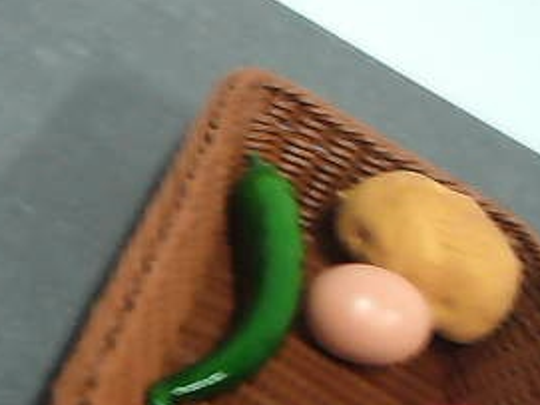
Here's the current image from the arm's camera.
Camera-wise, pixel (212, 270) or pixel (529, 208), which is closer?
Pixel (212, 270)

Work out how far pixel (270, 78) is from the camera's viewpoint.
462 mm

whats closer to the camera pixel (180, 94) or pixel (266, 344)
Pixel (266, 344)

